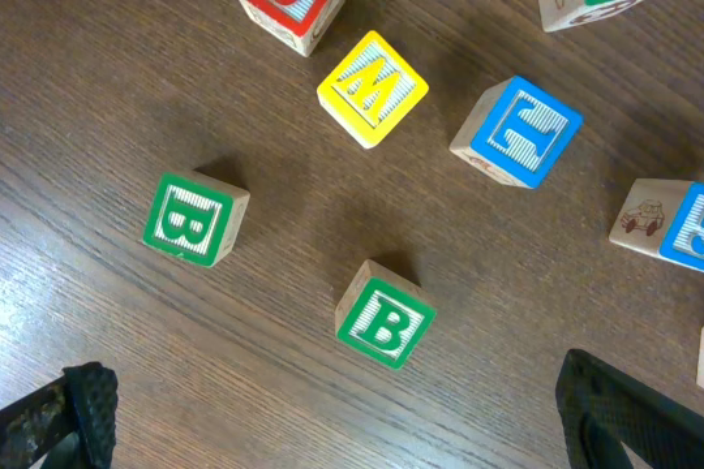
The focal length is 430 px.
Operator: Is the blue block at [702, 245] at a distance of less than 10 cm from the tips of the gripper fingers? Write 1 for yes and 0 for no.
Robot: 0
